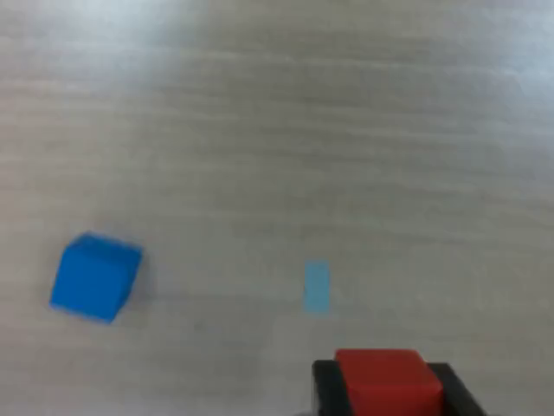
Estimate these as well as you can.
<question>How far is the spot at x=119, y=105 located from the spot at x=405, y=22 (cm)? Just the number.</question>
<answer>11.8</answer>
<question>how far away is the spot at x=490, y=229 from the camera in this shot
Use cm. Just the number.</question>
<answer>22.7</answer>
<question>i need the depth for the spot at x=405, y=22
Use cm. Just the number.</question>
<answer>20.8</answer>
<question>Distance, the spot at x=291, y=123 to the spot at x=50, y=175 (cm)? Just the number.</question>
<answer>10.1</answer>
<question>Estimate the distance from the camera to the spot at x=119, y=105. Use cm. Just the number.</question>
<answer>21.3</answer>
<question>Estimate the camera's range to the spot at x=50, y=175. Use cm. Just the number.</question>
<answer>22.0</answer>
